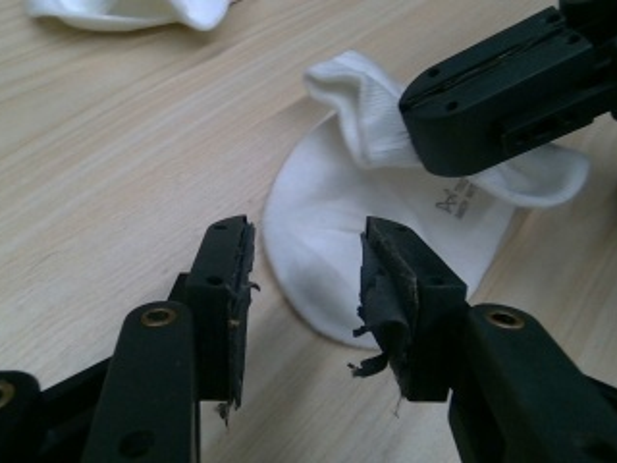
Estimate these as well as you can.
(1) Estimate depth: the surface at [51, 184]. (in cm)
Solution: The surface at [51, 184] sits about 13.5 cm away.
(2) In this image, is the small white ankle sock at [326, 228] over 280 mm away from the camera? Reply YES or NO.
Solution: NO
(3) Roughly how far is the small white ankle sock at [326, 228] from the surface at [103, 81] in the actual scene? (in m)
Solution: roughly 0.111 m
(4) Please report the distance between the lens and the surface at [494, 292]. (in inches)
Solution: The surface at [494, 292] sits about 5.7 in away.
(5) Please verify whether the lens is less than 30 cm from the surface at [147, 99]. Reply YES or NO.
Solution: YES
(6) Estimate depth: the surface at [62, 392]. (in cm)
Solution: Roughly 6.1 cm from the viewpoint.
